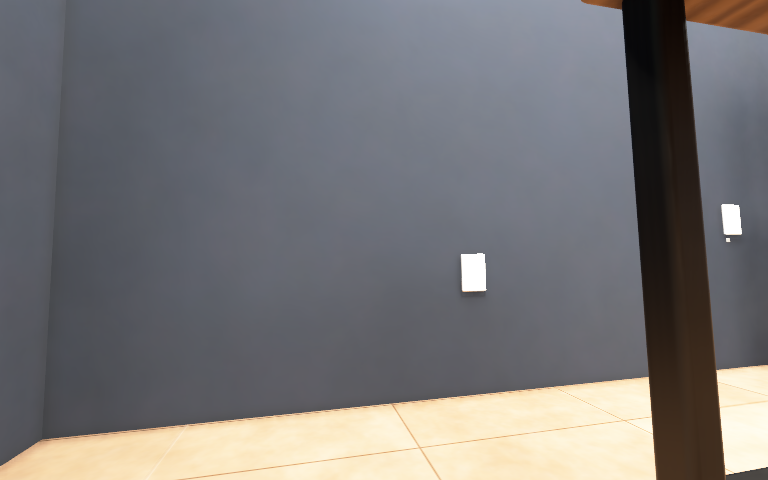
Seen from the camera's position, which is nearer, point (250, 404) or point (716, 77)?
point (250, 404)

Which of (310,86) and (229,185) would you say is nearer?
(229,185)

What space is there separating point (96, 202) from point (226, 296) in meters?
0.445

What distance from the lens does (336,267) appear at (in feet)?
3.728

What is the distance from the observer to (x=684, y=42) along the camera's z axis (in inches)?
14.70

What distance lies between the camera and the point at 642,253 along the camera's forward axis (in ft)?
1.262

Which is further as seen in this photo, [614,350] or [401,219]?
[614,350]

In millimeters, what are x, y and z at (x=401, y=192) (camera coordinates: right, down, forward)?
(60, -162, 1204)

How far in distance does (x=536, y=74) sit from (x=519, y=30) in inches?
7.13

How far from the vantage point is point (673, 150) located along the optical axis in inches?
14.15

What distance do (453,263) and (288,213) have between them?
0.577 metres

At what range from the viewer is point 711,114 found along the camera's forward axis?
60.56 inches

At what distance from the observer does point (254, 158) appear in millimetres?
1108

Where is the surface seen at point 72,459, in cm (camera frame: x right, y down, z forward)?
(-73.3, 51.7, 83.2)

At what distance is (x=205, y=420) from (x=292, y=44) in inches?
46.94

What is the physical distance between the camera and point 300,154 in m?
1.140

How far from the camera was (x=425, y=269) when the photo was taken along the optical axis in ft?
3.939

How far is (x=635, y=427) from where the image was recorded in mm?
946

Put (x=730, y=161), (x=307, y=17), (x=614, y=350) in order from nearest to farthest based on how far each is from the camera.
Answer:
(x=307, y=17)
(x=614, y=350)
(x=730, y=161)

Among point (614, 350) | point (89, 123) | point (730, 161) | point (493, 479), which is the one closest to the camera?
point (493, 479)

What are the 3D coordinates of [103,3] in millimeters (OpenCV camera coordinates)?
(-833, -702, 1049)

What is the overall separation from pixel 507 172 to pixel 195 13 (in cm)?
115.6

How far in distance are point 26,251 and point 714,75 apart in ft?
8.402
